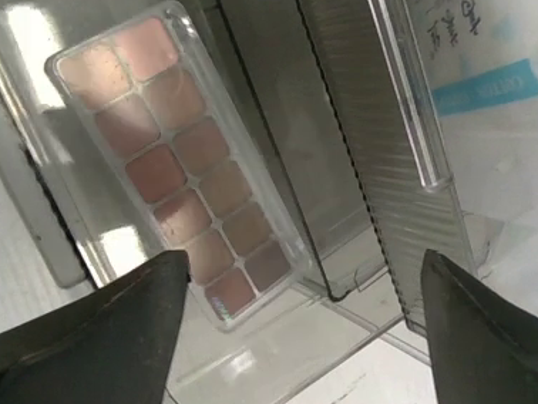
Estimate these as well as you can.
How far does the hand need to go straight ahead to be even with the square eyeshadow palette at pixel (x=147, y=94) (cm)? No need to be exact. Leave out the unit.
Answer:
8
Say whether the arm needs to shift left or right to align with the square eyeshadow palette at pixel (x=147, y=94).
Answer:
left
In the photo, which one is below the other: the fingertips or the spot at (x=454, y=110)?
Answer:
the fingertips
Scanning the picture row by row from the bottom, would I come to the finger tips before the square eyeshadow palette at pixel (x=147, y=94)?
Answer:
yes
